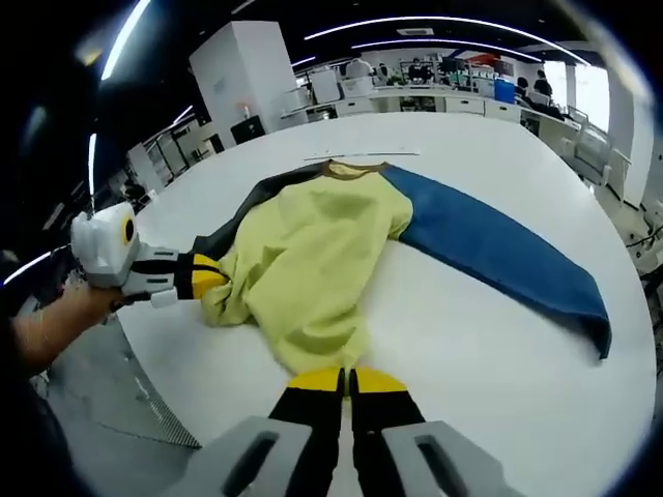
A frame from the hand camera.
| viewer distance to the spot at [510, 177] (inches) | 11.5 |
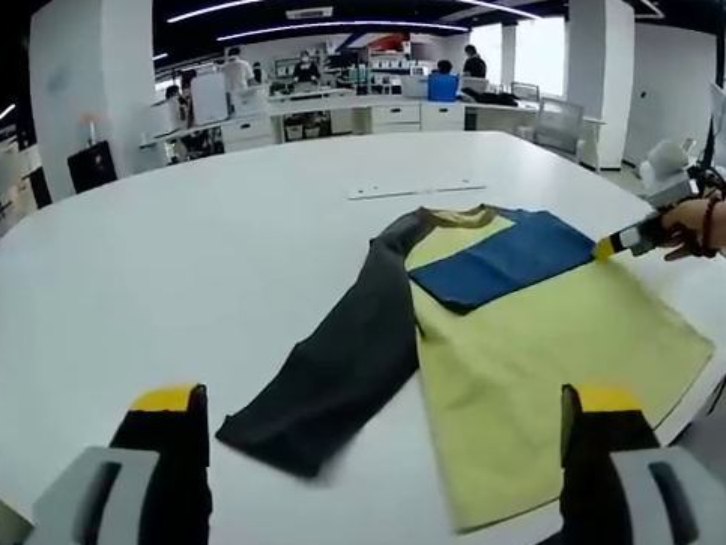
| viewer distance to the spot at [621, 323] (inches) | 10.8 |
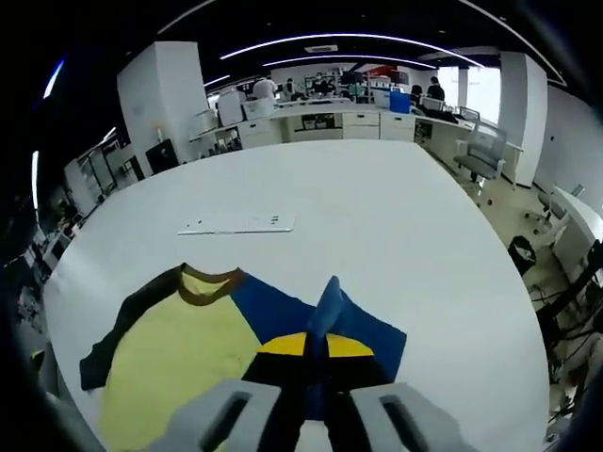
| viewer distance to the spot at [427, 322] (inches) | 8.3 |
